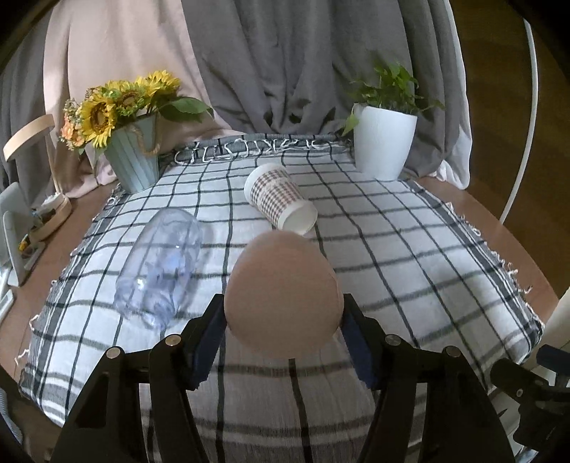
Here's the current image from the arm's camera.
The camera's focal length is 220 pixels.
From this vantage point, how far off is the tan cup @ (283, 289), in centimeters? 9.9 cm
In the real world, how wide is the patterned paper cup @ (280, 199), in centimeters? 5.6 cm
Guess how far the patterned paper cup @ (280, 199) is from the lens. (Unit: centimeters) 25.7 cm
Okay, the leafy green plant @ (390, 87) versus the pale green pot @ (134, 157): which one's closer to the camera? the leafy green plant
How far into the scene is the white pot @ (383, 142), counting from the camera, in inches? 14.6 in
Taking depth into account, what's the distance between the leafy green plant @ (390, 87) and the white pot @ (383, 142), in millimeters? 120 mm
